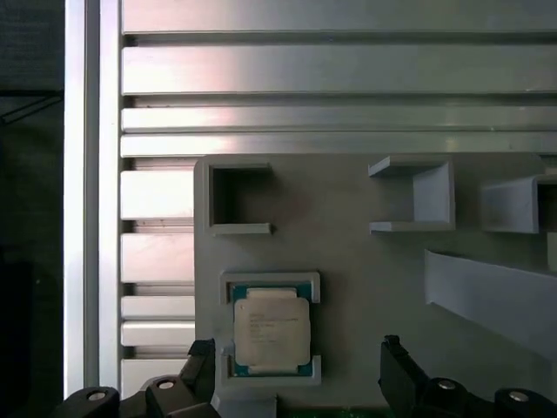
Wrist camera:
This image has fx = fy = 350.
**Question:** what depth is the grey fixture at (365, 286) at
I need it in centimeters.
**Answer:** Approximately 21.1 cm.

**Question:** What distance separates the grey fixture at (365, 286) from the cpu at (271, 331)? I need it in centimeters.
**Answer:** They're about 6.3 cm apart.

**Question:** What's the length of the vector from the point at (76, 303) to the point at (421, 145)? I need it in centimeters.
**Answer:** Estimated: 24.2 cm.

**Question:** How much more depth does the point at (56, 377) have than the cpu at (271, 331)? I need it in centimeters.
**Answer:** 87.1 cm, approximately.

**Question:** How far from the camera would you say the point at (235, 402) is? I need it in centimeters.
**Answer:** Looks like 20.4 cm.

